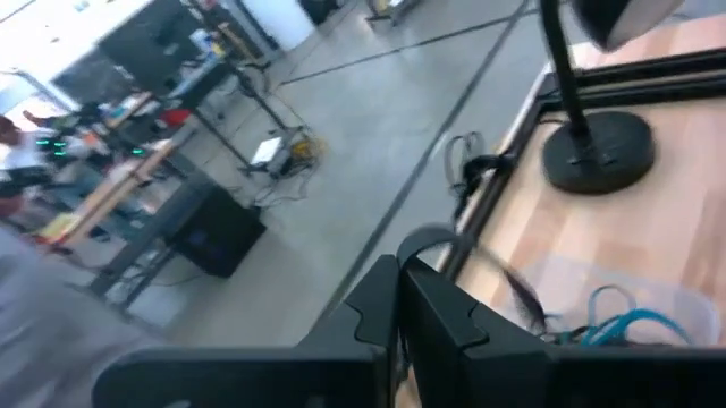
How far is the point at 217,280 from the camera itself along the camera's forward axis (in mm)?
2675

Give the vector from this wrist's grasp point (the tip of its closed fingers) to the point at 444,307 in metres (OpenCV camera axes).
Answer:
(0.005, 0.001, -0.037)

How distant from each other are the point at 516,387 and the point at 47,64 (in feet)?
16.54

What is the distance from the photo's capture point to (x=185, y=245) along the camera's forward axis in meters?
2.37

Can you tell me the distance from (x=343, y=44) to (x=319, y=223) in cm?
314.1

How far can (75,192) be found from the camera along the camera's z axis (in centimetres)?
295.6

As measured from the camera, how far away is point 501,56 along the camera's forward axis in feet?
7.98

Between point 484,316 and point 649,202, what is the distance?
17.24 inches

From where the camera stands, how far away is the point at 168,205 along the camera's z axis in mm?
2559

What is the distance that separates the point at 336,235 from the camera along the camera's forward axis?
2216 millimetres

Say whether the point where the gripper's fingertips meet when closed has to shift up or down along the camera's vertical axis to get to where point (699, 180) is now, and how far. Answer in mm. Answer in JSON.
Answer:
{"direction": "up", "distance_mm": 47}

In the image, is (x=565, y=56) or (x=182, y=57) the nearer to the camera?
(x=565, y=56)

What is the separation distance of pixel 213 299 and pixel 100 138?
1.86 meters

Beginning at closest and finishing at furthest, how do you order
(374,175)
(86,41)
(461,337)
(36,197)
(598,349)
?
(598,349)
(461,337)
(374,175)
(36,197)
(86,41)

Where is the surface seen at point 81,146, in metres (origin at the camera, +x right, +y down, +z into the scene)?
(-2.468, -0.526, 3.145)

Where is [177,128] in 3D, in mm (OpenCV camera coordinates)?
(-2374, -993, 4596)

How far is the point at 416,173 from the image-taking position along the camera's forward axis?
214.4 cm

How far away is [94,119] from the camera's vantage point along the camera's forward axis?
11.196ft

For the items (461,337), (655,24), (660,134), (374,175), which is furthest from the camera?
(374,175)

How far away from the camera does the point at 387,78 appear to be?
3.26m

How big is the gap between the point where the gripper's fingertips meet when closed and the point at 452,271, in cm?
37.9

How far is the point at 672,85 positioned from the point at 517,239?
27.9 cm

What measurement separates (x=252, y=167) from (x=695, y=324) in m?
3.29

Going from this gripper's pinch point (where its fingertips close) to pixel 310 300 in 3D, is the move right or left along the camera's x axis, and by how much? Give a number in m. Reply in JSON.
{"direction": "left", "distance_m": 0.310}

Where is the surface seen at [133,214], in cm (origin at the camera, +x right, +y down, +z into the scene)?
(-202.7, 6.4, 317.3)

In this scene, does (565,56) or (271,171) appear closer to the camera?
(565,56)

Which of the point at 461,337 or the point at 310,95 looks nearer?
the point at 461,337
